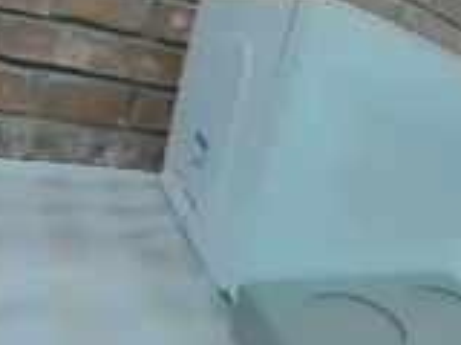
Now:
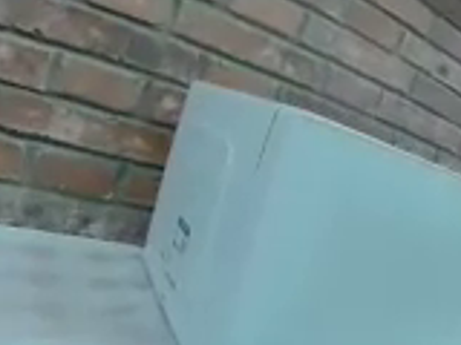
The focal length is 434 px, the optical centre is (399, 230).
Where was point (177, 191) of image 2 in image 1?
[192, 107]
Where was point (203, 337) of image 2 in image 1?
[228, 254]
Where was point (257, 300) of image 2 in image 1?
[284, 208]
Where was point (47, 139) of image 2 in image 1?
[53, 66]
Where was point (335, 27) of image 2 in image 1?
out of view
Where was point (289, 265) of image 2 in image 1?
[317, 169]
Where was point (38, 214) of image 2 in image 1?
[49, 145]
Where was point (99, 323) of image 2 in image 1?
[117, 248]
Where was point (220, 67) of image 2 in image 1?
out of view
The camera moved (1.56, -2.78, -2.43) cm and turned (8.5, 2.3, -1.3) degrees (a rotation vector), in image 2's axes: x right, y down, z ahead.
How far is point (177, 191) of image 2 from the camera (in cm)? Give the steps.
In image 1: (192, 107)
Lens distortion: too large to triangulate
Estimated depth ~ 46.4 cm
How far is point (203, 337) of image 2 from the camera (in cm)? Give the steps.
In image 1: (228, 254)
Lens distortion: too large to triangulate
Estimated depth ~ 35.2 cm
